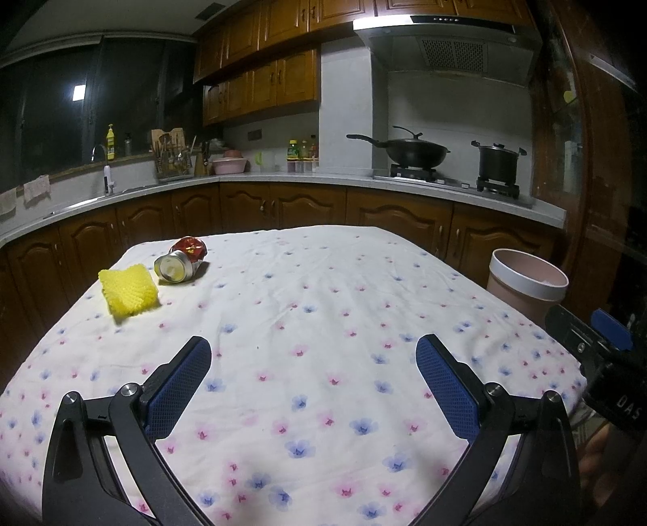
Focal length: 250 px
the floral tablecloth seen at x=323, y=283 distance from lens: 36.6 cm
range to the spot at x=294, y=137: 170.8 cm
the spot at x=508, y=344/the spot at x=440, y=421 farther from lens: The spot at x=508, y=344
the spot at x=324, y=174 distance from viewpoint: 126.3 cm
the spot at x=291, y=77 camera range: 125.3 cm
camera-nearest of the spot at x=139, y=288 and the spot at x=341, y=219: The spot at x=139, y=288
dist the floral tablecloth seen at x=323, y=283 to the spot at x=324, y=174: 103.1 cm
